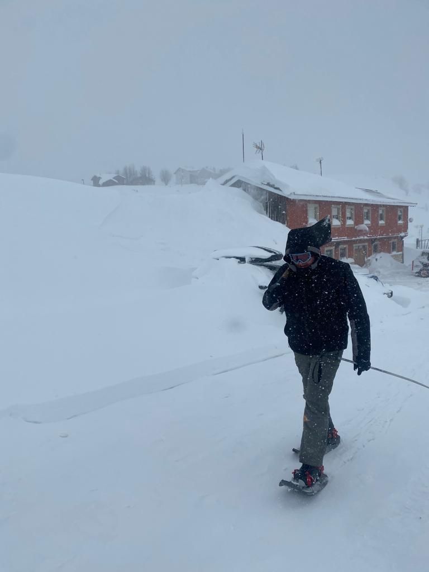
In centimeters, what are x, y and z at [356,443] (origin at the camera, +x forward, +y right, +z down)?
(340, 120, 133)

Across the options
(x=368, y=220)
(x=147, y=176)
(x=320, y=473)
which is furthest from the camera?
(x=147, y=176)

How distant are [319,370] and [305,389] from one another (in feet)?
0.69

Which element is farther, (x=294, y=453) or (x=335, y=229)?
(x=335, y=229)

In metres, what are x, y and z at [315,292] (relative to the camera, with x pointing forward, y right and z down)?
(2.94, 0.74, 0.05)

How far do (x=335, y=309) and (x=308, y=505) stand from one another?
1.33 meters

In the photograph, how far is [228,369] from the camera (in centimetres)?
527

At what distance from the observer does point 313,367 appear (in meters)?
2.93

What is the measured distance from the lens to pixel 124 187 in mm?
18359

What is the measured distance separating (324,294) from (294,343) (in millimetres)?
445

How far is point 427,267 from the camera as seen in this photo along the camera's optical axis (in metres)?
23.2

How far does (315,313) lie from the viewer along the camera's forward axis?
9.65ft

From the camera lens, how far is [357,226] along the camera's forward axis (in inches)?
998

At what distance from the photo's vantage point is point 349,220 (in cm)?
2486

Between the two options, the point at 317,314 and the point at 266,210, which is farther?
the point at 266,210

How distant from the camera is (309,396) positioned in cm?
292

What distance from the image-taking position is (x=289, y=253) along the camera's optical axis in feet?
9.74

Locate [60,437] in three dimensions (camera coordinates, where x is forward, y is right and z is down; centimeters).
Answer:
(353, -135, 133)

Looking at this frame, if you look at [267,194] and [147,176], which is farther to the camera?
[147,176]

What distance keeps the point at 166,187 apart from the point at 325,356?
82.9ft

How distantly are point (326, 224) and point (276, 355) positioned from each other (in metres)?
3.23

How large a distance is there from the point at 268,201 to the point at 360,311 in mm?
19441

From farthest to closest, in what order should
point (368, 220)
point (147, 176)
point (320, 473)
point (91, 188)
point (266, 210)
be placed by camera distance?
1. point (147, 176)
2. point (368, 220)
3. point (266, 210)
4. point (91, 188)
5. point (320, 473)
